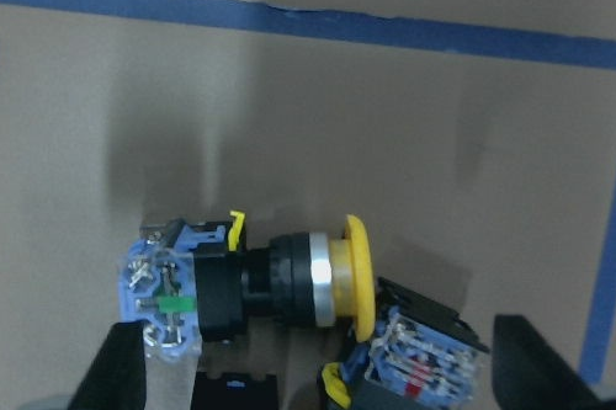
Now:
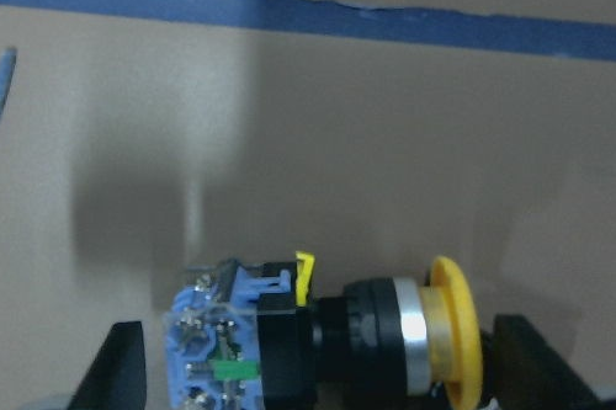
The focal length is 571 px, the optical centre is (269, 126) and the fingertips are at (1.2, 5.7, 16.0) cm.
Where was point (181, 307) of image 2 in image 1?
[134, 253]
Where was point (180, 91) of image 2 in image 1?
[136, 77]
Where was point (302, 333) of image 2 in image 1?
[229, 274]
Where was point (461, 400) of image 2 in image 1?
[359, 331]
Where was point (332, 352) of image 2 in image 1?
[255, 291]
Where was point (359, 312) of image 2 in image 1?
[278, 257]
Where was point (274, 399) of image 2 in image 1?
[206, 329]
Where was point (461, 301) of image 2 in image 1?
[360, 248]
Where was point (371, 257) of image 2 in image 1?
[296, 217]
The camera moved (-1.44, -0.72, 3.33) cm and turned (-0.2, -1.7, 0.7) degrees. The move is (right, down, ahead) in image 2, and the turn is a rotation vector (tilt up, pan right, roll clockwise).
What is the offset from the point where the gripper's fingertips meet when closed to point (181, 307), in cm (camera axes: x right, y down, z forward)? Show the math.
Match in image 1: (134, 253)
Lens distortion: small
With the camera's turn undone = (134, 253) rotated by (0.2, 1.7, -0.7) degrees = (153, 252)
Shift in y = 252 − 307 = -55 px
Pixels from centre = 252 − 126 = 126 px
Depth = (focal length × move down − pixels from centre × move ahead) / shift = (571 × (-0.72) − 126 × 3.33) / (-55) = (-411.12 − 419.58) / (-55) = -830.7 / (-55) = 15.1 cm
Right of the camera = (x − centre x) × depth / focal length = (181 − 269) × 15.1 / 571 = -2.3 cm
Down from the camera = (y − centre y) × depth / focal length = (307 − 126) × 15.1 / 571 = 4.8 cm
From the fingertips = (right, down, depth) − fingertips = (-2.3, 4.8, 15.1) − (1.2, 5.7, 16.0) = (-3.5, -0.9, -0.9) cm
If I closed now, would that point be between the fingertips? maybe
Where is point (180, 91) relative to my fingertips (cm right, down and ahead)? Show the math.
Match in image 1: (136, 77)
Lens distortion: small
With the camera's turn undone = (136, 77) rotated by (0.2, 1.7, -0.7) degrees = (153, 77)
Shift in x = 153 − 180 = -27 px
Pixels from centre = 153 − 269 = -116 px
Depth = (focal length × move right − pixels from centre × move ahead) / shift = (571 × (-1.44) − (-116) × 3.33) / (-27) = (-822.24 − (-386.28)) / (-27) = -435.96 / (-27) = 16.1 cm
Right of the camera = (x − centre x) × depth / focal length = (180 − 269) × 16.1 / 571 = -2.5 cm
Down from the camera = (y − centre y) × depth / focal length = (91 − 126) × 16.1 / 571 = -1.0 cm
From the fingertips = (right, down, depth) − fingertips = (-2.5, -1.0, 16.1) − (1.2, 5.7, 16.0) = (-3.7, -6.7, 0.1) cm
If I closed now, would that point be between the fingertips? no
